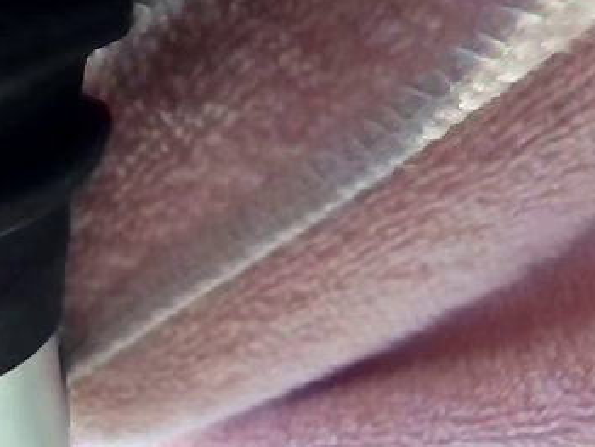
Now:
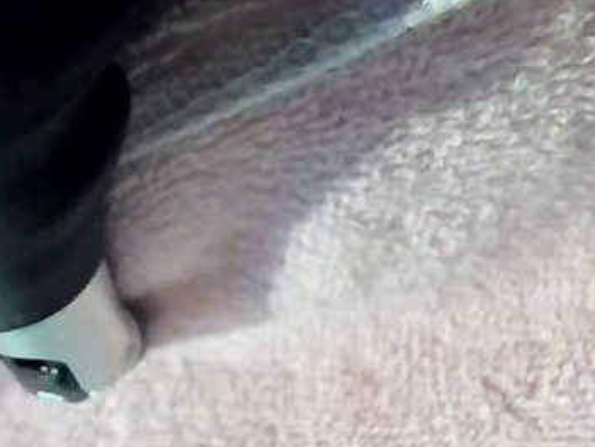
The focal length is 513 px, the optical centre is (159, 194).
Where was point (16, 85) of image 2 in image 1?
moved
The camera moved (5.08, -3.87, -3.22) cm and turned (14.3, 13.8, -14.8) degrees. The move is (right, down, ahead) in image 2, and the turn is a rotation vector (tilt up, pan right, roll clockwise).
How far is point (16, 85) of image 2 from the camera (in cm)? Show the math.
In image 1: it moved, so can't triangulate
Depth ~ 5.7 cm
